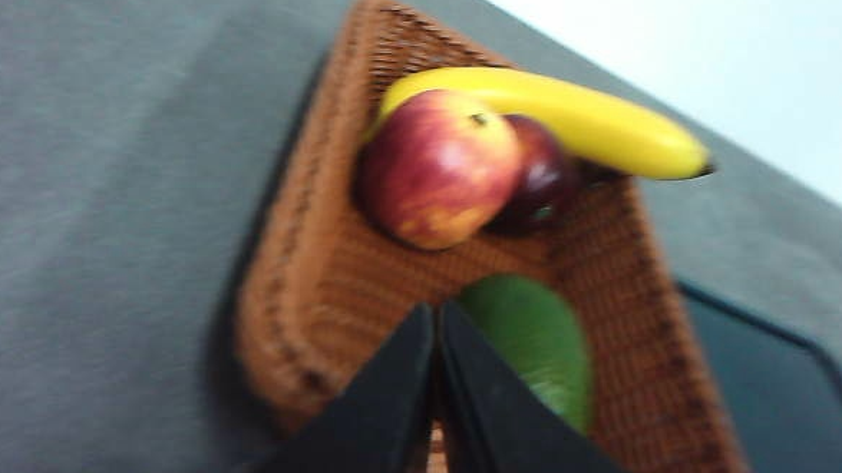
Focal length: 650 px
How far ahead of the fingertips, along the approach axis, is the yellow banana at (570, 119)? The yellow banana at (570, 119): 26 centimetres.
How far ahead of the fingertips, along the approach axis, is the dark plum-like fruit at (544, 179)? The dark plum-like fruit at (544, 179): 22 centimetres.
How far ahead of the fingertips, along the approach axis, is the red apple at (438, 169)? The red apple at (438, 169): 16 centimetres.
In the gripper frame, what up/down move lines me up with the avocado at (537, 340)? The up/down offset of the avocado at (537, 340) from the tool axis, in the tool frame, is 7 centimetres down.
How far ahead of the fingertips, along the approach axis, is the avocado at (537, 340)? The avocado at (537, 340): 9 centimetres.
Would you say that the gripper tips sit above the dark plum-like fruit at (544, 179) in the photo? No.
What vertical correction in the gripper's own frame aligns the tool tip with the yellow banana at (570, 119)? The up/down offset of the yellow banana at (570, 119) from the tool axis, in the gripper's own frame, is 4 centimetres down.
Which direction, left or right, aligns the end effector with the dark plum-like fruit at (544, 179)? Confirmed: right.
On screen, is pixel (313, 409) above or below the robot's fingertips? In the photo, pixel (313, 409) is below the robot's fingertips.
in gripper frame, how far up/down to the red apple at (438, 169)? The TCP, moving up or down in the tool frame to center on the red apple at (438, 169), needs to go 3 centimetres down.
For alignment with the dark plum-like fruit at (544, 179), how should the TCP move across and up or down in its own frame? It's 6 centimetres to the right and 6 centimetres down in the gripper's frame.
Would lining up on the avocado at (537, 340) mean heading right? Yes
